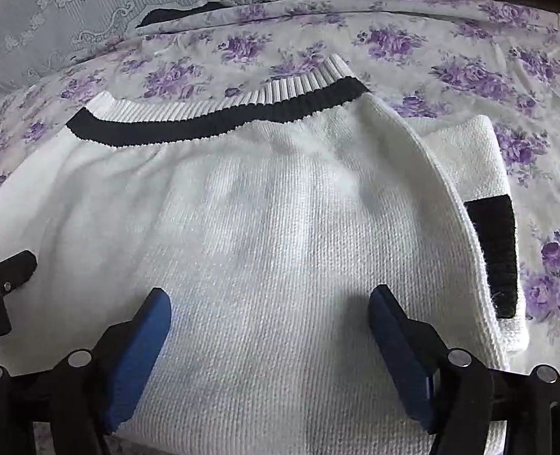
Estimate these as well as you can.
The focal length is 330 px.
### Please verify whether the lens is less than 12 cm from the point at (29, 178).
Nope

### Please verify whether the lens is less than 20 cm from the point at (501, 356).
Yep

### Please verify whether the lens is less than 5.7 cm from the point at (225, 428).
Nope

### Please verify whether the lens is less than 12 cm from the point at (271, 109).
Nope

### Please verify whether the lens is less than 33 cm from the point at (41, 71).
Nope

